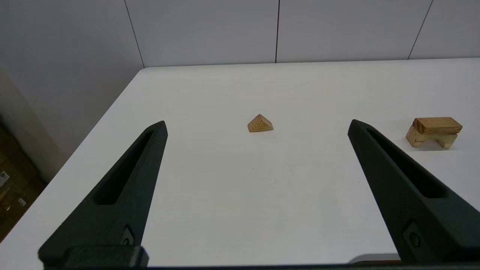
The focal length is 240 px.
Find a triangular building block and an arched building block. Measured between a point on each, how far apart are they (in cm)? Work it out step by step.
Triangular building block: pixel (260, 123), depth ≈ 46.4 cm
Arched building block: pixel (431, 139), depth ≈ 40.6 cm
Difference in the image plane ≈ 28.9 cm
Depth difference = 46.4 − 40.6 = 5.8 cm
Total distance = √(difference in the image plane² + depth difference²) = √(28.9² + 5.8²) = 29.5 cm
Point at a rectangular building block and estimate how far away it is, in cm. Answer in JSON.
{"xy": [437, 126], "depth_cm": 39.1}
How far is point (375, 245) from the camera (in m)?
0.290
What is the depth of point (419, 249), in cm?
7.6
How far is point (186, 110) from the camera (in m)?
0.528
